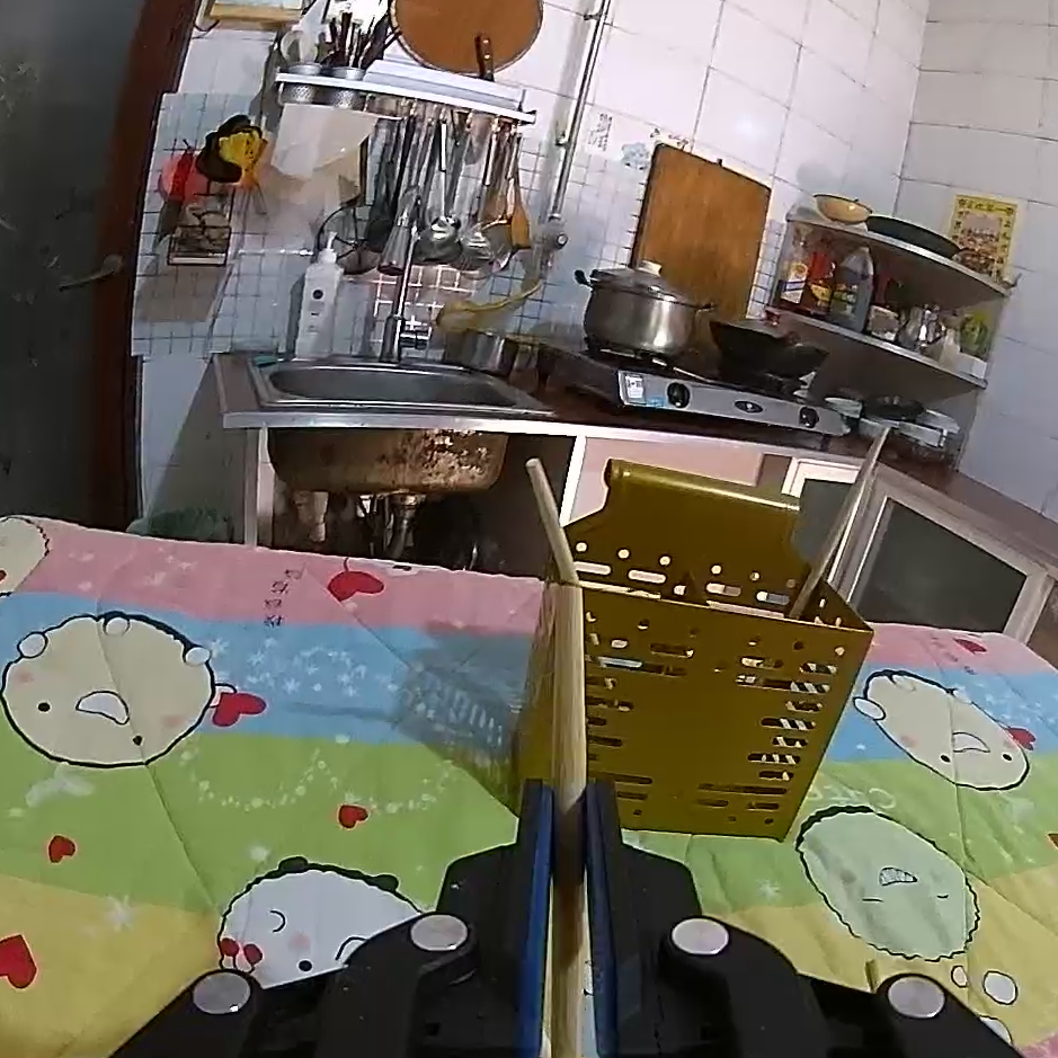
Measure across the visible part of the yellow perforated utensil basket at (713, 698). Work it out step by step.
Physical size ≈ 18.3 cm
Opposite edges: (704, 833), (725, 482)
Apparent size = √((725 − 704)² + (833 − 482)²) = 352 px
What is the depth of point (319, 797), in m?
0.318
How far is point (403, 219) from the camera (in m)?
1.271
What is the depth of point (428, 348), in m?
1.496
